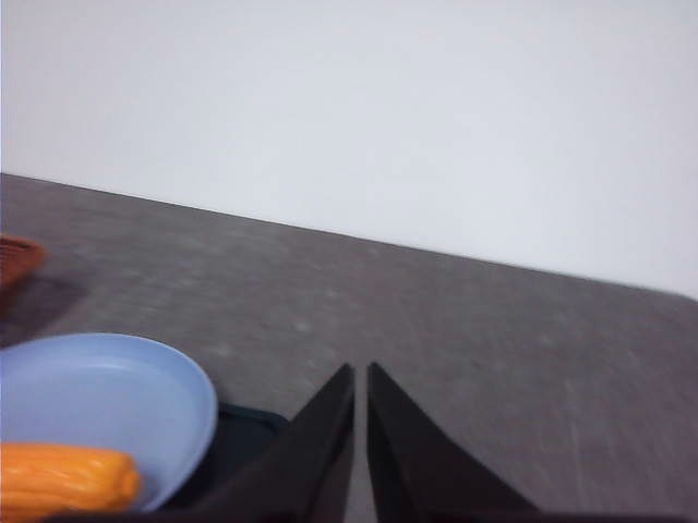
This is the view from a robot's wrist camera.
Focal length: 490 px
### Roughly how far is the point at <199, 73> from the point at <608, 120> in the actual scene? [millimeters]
552 millimeters

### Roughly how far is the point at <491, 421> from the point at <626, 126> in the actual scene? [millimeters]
446 millimeters

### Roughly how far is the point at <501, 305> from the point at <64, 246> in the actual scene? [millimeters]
551 millimeters

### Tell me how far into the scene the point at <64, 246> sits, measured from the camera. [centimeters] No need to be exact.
61 centimeters

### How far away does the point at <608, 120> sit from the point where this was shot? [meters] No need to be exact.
0.64 meters

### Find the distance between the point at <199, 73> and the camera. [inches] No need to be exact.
27 inches

